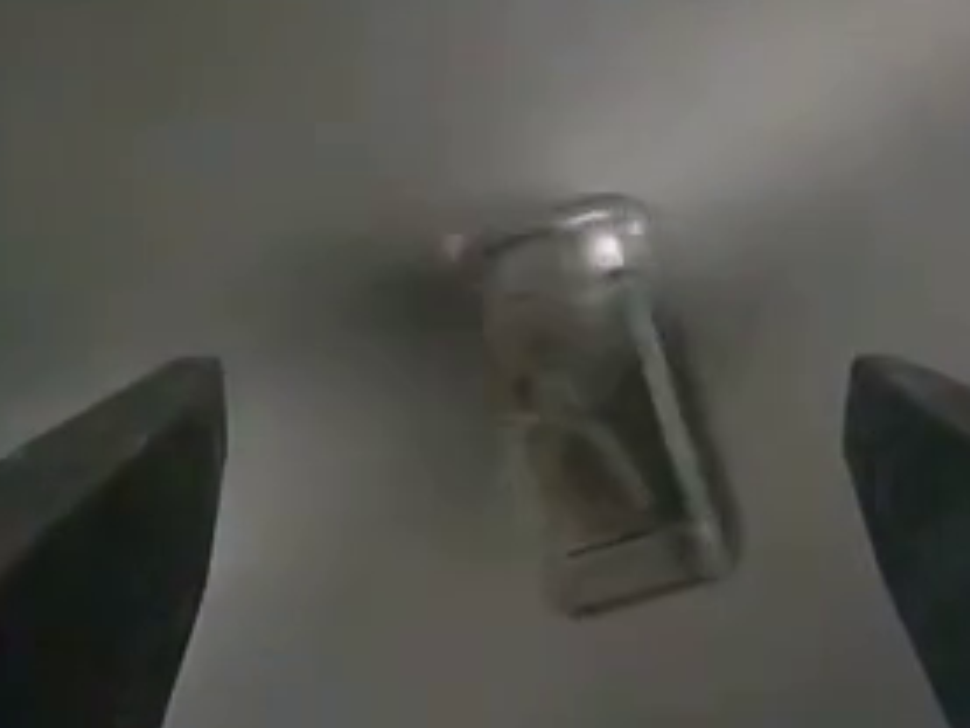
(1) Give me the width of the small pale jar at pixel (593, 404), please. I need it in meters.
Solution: I'd estimate 0.041 m.
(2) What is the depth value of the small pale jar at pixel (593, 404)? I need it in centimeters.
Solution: About 24.7 cm.
